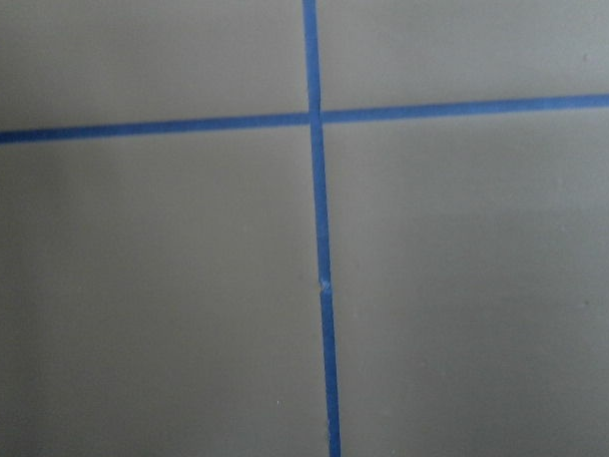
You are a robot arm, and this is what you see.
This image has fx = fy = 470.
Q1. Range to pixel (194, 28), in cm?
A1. Close to 35.7 cm.

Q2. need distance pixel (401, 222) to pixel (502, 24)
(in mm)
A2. approx 167 mm

